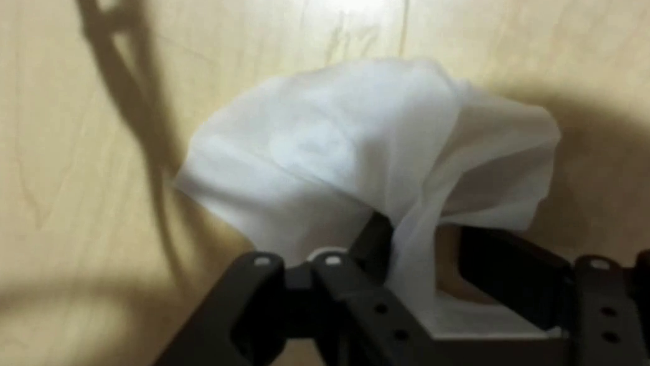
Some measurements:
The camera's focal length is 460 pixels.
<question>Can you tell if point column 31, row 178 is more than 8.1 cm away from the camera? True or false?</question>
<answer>true</answer>
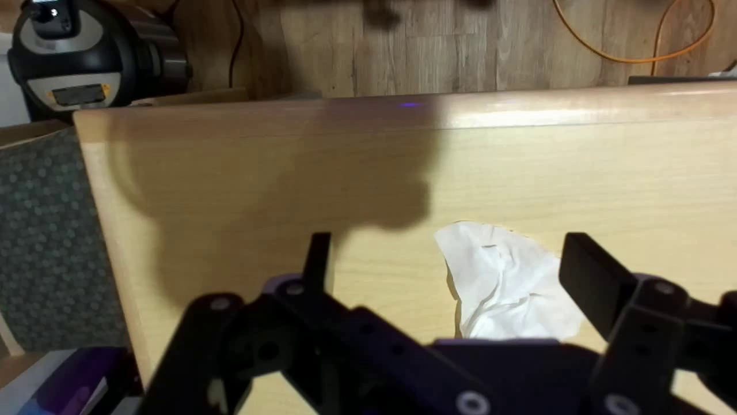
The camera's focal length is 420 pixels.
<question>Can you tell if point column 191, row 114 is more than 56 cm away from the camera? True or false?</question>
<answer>false</answer>
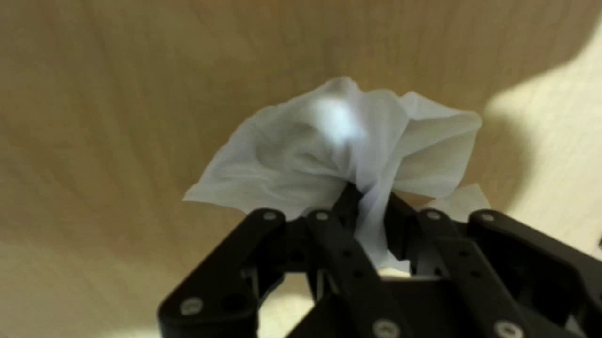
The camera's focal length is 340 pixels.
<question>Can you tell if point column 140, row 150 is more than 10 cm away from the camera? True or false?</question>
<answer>true</answer>
